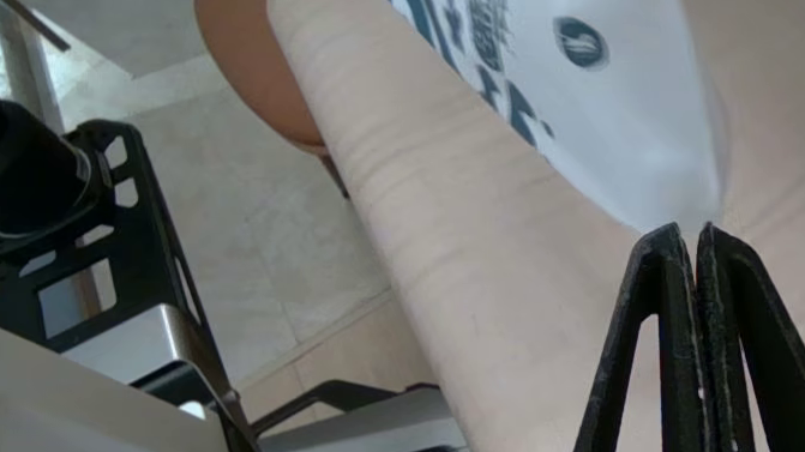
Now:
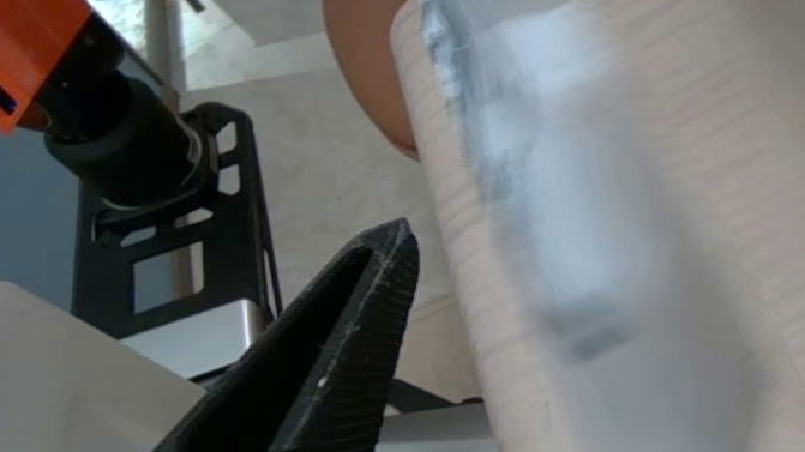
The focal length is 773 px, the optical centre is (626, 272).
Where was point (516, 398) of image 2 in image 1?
[442, 318]
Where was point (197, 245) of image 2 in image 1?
[102, 262]
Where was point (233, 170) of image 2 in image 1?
[128, 183]
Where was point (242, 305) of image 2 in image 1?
[161, 310]
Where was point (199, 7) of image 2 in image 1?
[64, 46]
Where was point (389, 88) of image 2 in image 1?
[278, 86]
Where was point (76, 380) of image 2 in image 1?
out of view
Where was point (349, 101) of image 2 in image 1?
[242, 120]
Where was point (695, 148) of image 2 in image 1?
hidden
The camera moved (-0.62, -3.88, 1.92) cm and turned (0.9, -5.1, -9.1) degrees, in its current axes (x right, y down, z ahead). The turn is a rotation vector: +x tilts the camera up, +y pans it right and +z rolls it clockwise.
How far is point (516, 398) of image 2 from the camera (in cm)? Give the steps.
In image 1: (442, 318)
Lens distortion: small
Without the rotation = (442, 318) rotated by (-0.9, 5.1, 9.1) degrees = (507, 305)
Parallax in y = 305 − 398 = -93 px
Pixels from centre = 305 − 272 = 33 px
Depth = (focal length × move down − pixels from centre × move ahead) ÷ parallax = (773 × (-3.88) − 33 × 1.92) ÷ (-93) = (-2999.24 − 63.36) ÷ (-93) = -3062.6 ÷ (-93) = 32.9 cm
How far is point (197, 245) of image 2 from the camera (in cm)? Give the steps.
In image 1: (102, 262)
Lens distortion: small
Without the rotation = (102, 262) rotated by (-0.9, 5.1, 9.1) degrees = (204, 201)
Parallax in y = 201 − 245 = -44 px
Pixels from centre = 201 − 272 = -71 px
Depth = (focal length × move down − pixels from centre × move ahead) ÷ parallax = (773 × (-3.88) − (-71) × 1.92) ÷ (-44) = (-2999.24 − (-136.32)) ÷ (-44) = -2862.92 ÷ (-44) = 65.1 cm
